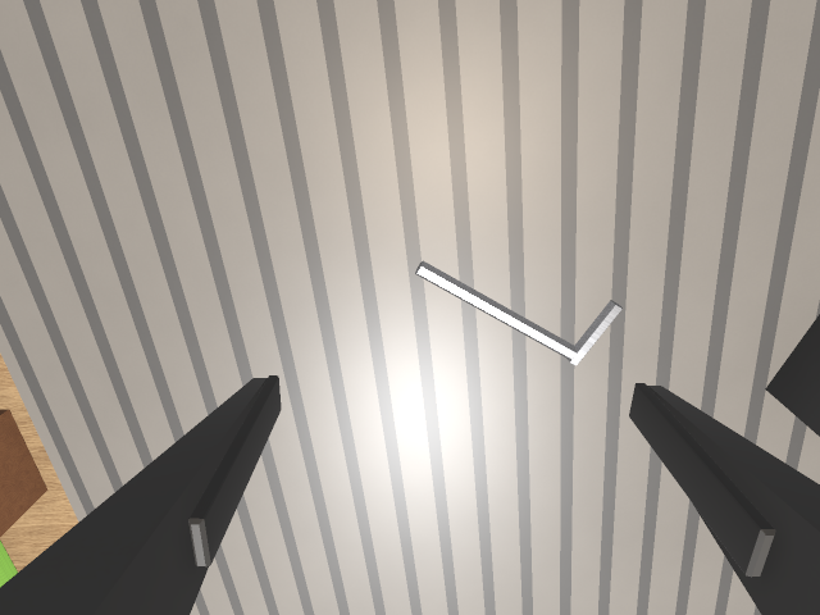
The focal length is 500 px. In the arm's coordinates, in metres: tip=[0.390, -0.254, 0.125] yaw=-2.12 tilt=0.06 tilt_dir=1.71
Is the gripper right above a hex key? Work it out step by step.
Hex key: at (520, 320)
Spot straight below the gripper: (445, 244)
Error right in the image ≈ 0.033 m
Error up in the image ≈ -0.031 m
Image right, in the arm's axes = (cos(yaw), sin(yaw)) = (cos(-2.12), sin(-2.12)) = (-0.522, -0.853)
Image up, in the arm's axes = (-sin(yaw), cos(yaw)) = (0.853, -0.522)
Move = error right × image right + error up × image up = 0.033 × (-0.522, -0.853) + (-0.031) × (0.853, -0.522) = (-0.044, -0.012) m
Target = tip + move = (0.390, -0.254) + (-0.044, -0.012) = (0.346, -0.266) m
Length of the move = √((-0.044)² + (-0.012)²) = 0.046 m
Lined up (within 0.02 m)? 0.046 ≥ 0.02, so no
